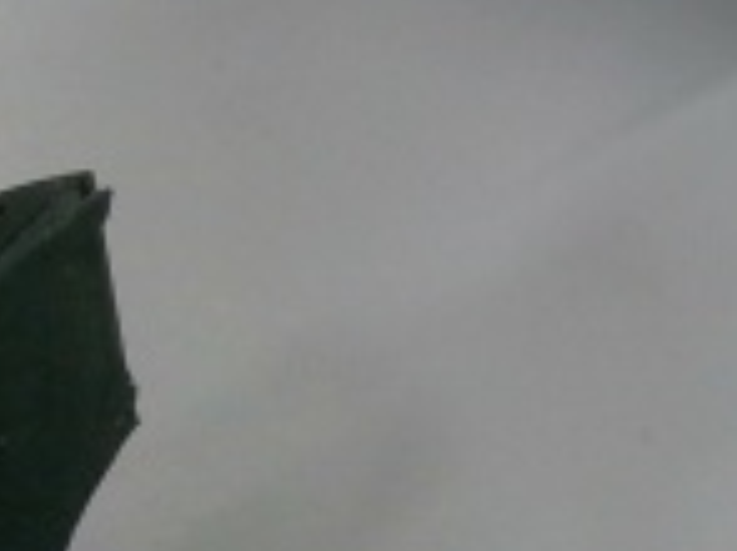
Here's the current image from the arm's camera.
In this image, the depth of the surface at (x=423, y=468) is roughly 0.148 meters.
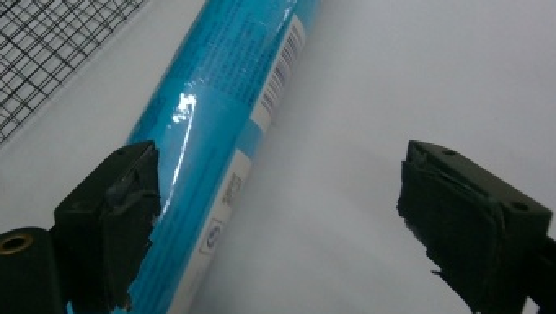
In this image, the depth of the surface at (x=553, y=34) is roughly 0.204 meters.
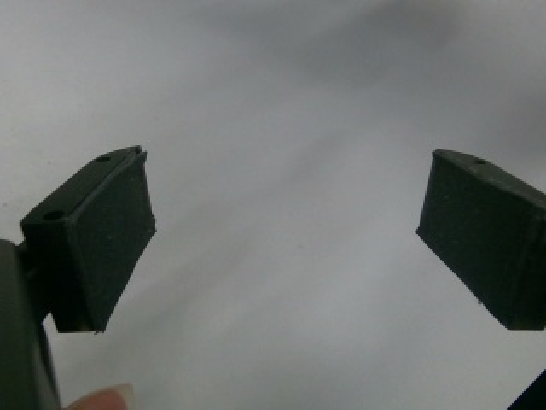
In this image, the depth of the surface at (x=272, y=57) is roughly 0.193 meters.
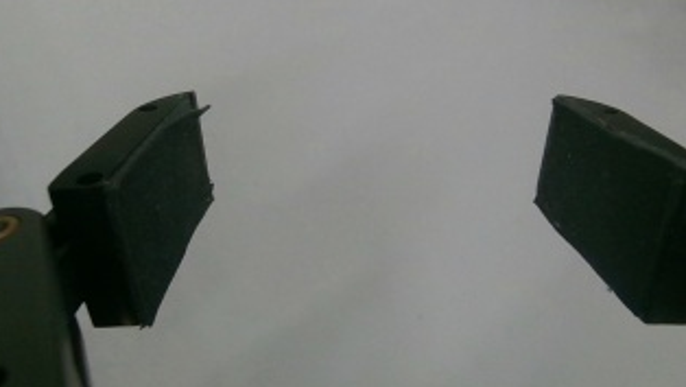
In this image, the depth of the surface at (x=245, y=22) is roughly 0.239 meters.
